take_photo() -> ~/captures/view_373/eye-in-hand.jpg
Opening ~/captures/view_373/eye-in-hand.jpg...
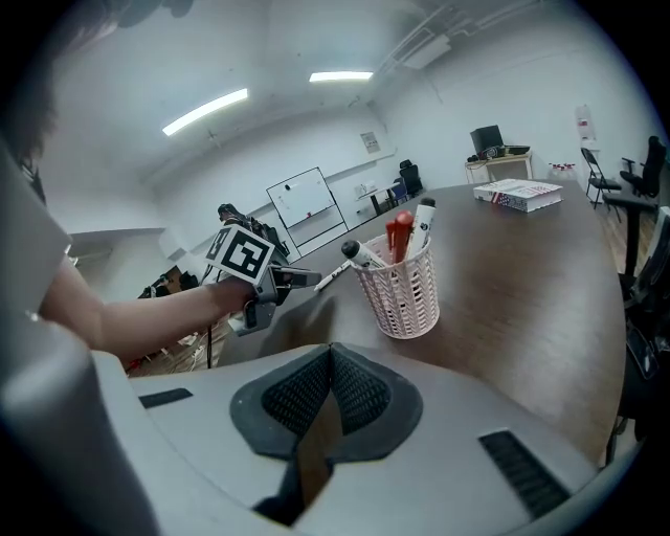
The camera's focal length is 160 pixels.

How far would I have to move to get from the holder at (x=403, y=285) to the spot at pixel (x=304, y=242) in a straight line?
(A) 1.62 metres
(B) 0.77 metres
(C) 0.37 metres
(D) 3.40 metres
D
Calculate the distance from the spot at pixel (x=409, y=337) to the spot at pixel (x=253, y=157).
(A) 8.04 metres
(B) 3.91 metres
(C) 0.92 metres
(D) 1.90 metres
B
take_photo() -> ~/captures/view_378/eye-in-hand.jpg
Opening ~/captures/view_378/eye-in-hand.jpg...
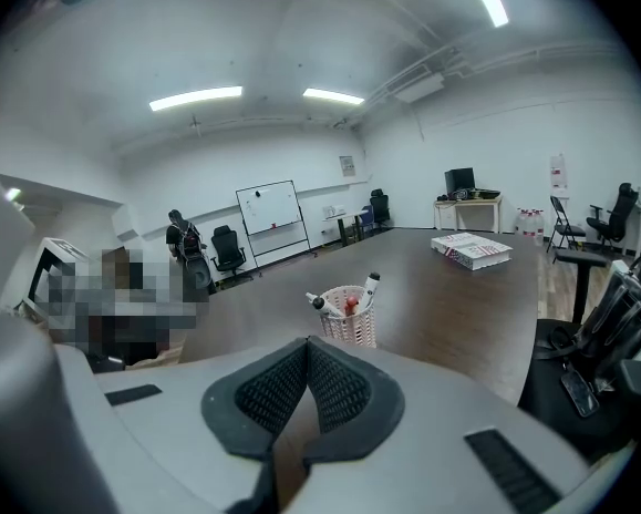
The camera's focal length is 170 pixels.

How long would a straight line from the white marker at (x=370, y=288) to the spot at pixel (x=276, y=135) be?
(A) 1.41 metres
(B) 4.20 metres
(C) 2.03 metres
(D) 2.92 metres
B
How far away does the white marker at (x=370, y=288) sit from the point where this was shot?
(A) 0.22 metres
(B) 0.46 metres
A
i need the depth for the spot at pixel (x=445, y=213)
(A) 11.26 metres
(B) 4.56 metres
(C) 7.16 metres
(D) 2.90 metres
D
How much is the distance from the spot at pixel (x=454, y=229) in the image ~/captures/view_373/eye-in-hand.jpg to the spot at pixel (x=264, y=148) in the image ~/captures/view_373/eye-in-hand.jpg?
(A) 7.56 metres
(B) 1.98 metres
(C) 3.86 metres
C
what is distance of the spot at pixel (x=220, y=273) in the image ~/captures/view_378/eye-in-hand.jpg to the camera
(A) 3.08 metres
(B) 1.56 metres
A
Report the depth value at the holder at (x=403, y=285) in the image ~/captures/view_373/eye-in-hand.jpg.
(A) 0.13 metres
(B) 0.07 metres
A
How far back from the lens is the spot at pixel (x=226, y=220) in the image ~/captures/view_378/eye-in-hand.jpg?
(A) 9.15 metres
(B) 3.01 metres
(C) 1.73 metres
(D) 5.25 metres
B
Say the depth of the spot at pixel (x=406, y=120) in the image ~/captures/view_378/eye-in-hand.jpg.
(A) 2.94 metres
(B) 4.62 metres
A
